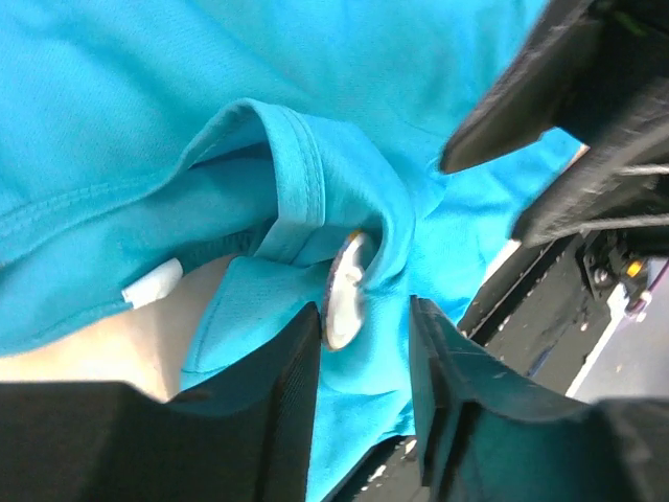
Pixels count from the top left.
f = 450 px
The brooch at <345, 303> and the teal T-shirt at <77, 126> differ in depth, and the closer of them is the brooch.
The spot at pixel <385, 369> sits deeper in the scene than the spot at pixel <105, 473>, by 15.8 cm.
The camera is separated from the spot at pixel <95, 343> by 20.0 cm.
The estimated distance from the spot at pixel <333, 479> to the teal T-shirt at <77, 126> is 21.1 cm.
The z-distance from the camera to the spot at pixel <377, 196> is 15.2 cm.
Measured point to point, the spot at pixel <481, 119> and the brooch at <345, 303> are 7.8 cm apart.
